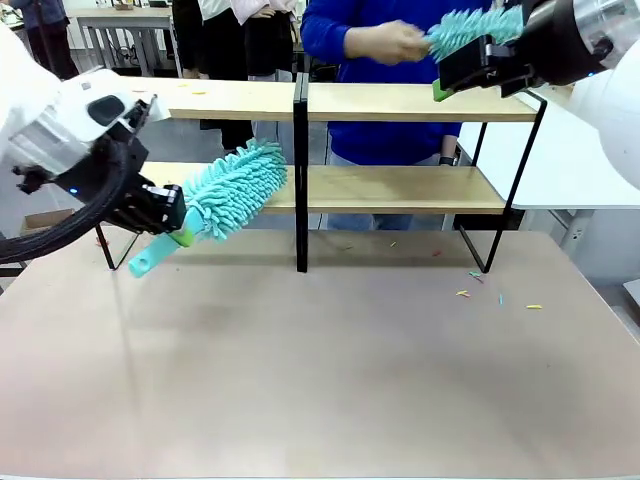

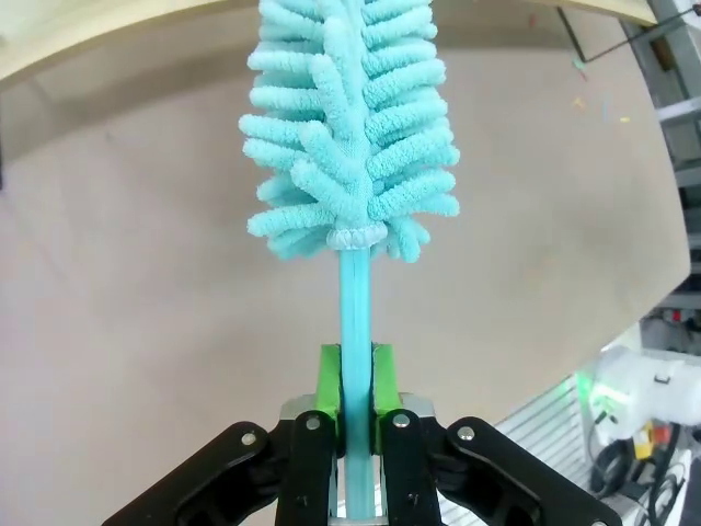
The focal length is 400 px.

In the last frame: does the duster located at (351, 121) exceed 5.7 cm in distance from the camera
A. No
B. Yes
B. Yes
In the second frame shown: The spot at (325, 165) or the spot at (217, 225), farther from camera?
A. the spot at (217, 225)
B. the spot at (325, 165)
A. the spot at (217, 225)
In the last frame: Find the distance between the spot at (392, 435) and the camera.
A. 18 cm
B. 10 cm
B. 10 cm
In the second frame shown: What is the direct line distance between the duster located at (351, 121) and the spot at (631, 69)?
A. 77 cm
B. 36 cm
A. 77 cm
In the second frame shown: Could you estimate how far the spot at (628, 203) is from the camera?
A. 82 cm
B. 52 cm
B. 52 cm
